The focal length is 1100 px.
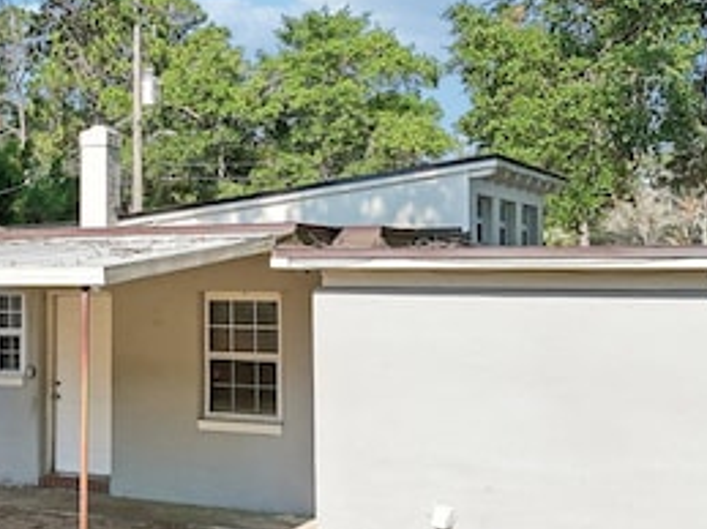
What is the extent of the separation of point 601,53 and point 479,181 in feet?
24.2

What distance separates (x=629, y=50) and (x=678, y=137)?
197 cm

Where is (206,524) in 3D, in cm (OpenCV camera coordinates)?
(-130, 229, 979)

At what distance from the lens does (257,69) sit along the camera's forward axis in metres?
35.7

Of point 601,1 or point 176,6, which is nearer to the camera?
point 601,1

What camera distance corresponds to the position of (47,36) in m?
18.0

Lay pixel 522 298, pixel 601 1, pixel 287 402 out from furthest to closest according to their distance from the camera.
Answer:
pixel 601 1 > pixel 287 402 > pixel 522 298

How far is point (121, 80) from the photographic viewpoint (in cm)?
3121

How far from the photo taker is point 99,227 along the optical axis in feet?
36.7

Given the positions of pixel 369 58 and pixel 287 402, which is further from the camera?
pixel 369 58

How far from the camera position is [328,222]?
13362mm

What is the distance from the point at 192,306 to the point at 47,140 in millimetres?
26564

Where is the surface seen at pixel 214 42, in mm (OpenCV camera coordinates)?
(-4562, -7363, 35985)

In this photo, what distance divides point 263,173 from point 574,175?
15.3 metres

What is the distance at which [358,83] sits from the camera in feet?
114

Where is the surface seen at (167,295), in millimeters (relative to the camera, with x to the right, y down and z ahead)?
(-1781, 308, 10536)

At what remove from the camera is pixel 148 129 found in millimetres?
34289

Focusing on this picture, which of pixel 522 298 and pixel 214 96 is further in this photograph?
pixel 214 96

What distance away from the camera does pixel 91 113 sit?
34500 mm

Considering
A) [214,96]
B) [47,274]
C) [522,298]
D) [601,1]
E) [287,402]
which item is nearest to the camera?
[47,274]

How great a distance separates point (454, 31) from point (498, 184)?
951 cm

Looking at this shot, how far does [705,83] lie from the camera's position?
20323mm

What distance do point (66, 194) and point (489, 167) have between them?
7202mm
